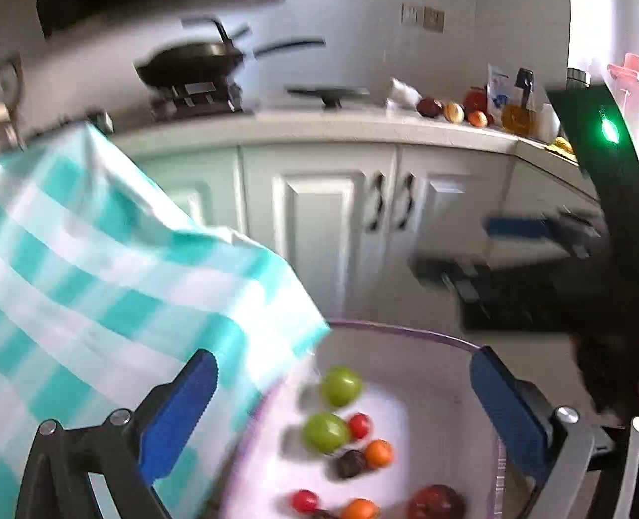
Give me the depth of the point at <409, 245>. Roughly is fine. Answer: ~672 mm
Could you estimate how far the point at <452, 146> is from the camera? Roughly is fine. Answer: ~549 mm
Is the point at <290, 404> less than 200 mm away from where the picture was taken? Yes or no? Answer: No
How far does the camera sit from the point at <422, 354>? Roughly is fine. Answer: ~418 mm
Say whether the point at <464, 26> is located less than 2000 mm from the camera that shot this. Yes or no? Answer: Yes
